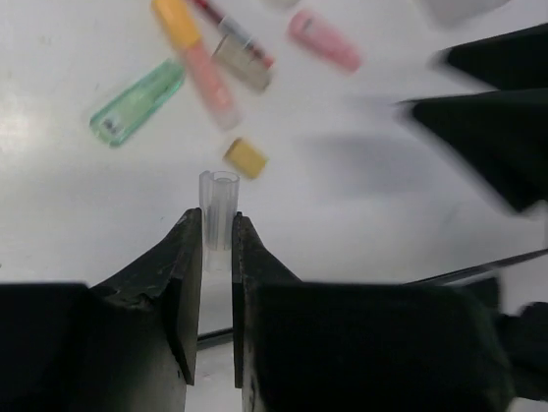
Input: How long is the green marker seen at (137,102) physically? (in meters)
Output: 0.087 meters
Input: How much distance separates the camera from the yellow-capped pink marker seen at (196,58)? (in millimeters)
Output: 305 millimeters
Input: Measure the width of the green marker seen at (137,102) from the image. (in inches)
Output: 1.0 inches
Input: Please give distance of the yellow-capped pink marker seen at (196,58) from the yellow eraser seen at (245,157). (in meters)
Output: 0.090 meters
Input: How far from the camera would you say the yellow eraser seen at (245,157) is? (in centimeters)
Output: 33.0 centimeters
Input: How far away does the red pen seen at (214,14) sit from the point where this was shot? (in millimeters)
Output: 316 millimeters
